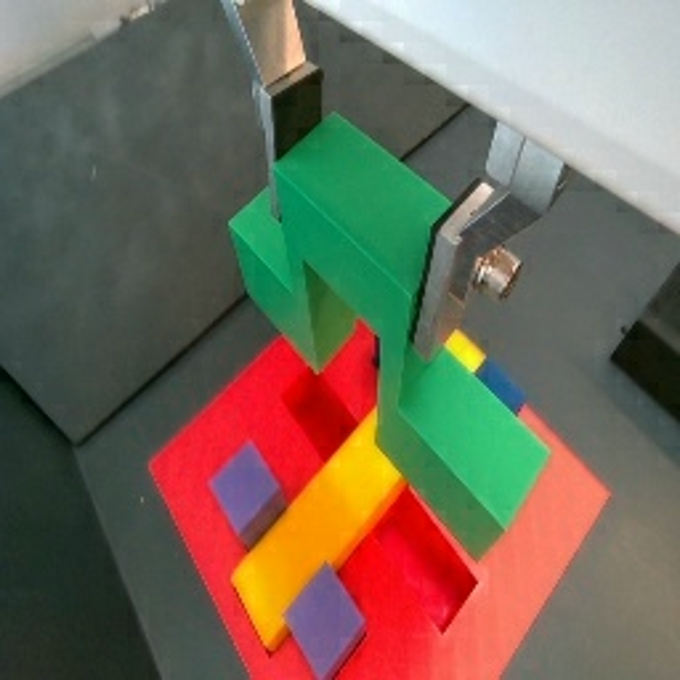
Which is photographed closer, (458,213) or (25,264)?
(458,213)

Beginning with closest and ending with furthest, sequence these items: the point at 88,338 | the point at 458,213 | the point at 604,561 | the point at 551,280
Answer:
the point at 458,213 < the point at 604,561 < the point at 88,338 < the point at 551,280

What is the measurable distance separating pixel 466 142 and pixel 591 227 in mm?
159

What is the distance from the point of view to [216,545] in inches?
10.93

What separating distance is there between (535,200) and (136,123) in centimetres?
37.0

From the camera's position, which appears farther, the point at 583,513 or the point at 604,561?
the point at 604,561

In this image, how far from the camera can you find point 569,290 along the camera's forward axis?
0.409 m

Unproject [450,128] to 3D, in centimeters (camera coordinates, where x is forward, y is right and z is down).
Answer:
(51.8, 14.8, -20.1)

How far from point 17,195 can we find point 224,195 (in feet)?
0.545

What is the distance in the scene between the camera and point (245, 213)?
0.220 meters

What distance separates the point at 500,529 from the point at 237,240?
0.160 m

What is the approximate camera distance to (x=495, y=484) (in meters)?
0.156

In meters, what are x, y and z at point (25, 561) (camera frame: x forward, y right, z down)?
(0.258, -0.192, 0.103)

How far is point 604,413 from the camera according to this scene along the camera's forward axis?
13.99 inches

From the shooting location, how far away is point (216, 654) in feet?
0.981

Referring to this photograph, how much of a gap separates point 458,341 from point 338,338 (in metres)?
0.111

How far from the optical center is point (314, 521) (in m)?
0.253

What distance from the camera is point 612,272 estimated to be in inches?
16.31

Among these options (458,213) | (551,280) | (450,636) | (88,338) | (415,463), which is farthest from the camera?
(551,280)

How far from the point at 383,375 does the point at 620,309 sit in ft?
1.143

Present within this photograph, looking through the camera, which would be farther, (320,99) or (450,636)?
(450,636)

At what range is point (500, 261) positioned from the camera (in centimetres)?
10.4

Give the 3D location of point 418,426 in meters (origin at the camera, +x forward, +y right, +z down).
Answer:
(0.167, 0.035, 0.025)
